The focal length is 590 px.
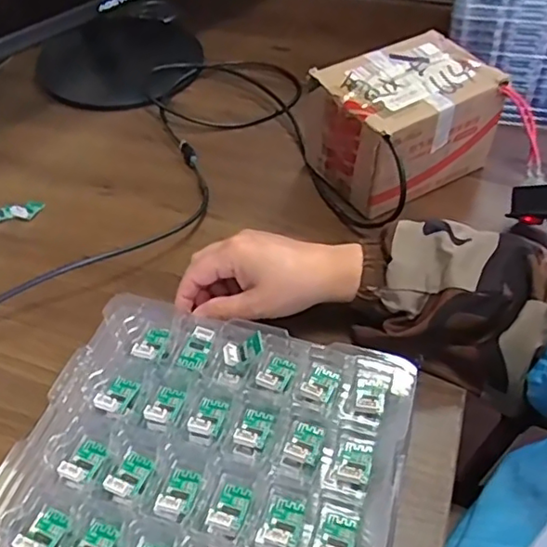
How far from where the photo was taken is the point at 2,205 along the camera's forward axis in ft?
1.849

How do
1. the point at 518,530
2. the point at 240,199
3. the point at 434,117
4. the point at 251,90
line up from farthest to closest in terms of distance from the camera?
the point at 251,90
the point at 240,199
the point at 434,117
the point at 518,530

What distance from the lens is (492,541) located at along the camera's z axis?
0.301 m

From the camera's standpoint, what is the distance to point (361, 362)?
0.378 m

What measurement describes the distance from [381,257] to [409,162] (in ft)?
0.452

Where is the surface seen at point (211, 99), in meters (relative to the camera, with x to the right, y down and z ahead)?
(-0.071, -0.197, 0.684)

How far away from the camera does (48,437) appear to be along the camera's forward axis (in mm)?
346

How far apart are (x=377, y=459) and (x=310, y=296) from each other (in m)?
0.126

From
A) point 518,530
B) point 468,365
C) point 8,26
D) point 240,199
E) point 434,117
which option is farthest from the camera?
point 8,26

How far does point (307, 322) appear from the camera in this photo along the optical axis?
448 millimetres

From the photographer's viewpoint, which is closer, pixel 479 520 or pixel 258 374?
pixel 479 520

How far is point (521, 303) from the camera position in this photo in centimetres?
39.1

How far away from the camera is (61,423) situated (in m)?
0.351

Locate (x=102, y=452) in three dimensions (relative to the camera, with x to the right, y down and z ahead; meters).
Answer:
(-0.101, 0.106, 0.346)

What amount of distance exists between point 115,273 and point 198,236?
0.268 ft

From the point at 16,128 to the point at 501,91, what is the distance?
0.494 meters

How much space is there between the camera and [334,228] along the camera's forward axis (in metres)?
0.532

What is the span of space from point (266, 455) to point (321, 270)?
135mm

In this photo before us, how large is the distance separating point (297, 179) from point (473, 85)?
175mm

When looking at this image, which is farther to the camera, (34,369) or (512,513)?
(34,369)

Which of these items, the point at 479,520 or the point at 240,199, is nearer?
the point at 479,520

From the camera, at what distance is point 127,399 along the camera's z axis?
37.1cm

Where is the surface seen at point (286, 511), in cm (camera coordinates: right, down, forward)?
(0.7, 13.0, 31.9)
